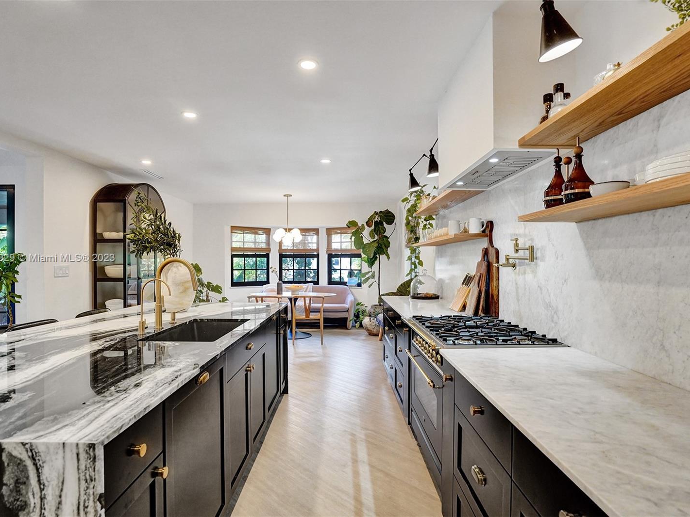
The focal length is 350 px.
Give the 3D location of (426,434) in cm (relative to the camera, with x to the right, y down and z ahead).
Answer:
(49, 105, 210)

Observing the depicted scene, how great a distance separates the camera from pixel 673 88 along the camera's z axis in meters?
1.07

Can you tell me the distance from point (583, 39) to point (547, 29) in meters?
0.48

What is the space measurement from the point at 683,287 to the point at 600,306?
377 millimetres

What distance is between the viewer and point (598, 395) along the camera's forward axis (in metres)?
1.06

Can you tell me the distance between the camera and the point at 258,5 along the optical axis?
1.65 meters

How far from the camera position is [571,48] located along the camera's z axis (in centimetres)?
136

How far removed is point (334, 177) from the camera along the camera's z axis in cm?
512

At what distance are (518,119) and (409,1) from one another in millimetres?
750

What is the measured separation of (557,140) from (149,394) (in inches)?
71.2

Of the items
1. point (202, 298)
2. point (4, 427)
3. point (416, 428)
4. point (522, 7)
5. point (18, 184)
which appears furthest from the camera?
point (202, 298)

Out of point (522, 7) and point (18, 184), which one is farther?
point (18, 184)

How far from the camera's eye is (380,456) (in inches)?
91.5

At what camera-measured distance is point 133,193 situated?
4.57 meters

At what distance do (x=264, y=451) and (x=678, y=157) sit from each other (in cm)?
257

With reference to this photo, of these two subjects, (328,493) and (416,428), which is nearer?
(328,493)

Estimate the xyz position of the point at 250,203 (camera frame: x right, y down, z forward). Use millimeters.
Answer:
(-2002, -1152, 7461)

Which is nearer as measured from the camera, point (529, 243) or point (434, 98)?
point (529, 243)

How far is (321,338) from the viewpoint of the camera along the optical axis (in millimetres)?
5616

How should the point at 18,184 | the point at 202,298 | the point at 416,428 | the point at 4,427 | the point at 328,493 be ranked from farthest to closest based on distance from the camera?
the point at 202,298, the point at 18,184, the point at 416,428, the point at 328,493, the point at 4,427

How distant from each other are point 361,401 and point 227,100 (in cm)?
278

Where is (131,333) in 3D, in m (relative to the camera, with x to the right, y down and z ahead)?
(-1.08, 0.38, 1.79)

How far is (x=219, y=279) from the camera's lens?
7.42m
